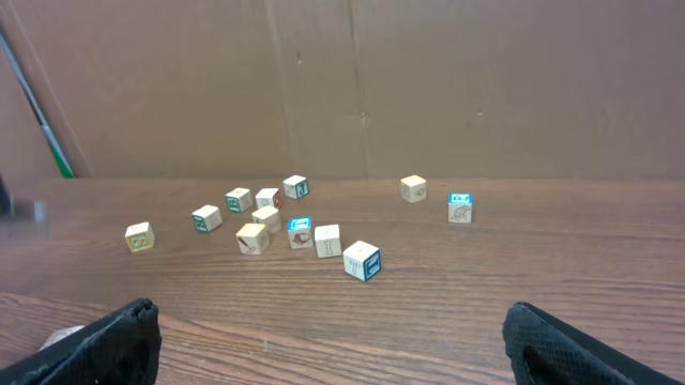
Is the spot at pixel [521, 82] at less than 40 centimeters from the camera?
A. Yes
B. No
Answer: B
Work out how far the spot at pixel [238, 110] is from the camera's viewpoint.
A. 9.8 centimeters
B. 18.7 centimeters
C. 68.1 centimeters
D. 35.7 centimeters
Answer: C
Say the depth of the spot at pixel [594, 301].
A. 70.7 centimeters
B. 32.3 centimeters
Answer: B
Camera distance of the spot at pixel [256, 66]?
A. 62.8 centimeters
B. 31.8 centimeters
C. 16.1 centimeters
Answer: A
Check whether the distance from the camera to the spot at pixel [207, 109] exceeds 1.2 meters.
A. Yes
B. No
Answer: B
